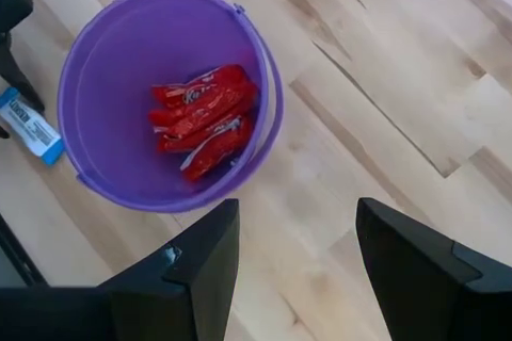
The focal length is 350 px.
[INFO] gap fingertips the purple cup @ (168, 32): 21 centimeters
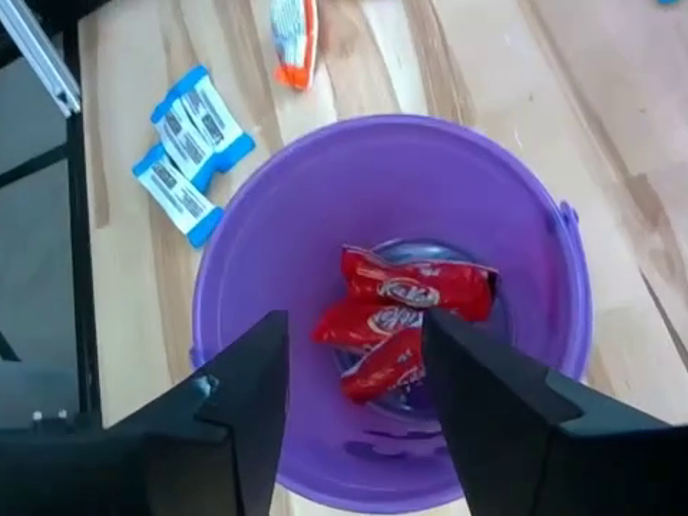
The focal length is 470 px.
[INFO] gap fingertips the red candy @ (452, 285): 15 centimeters
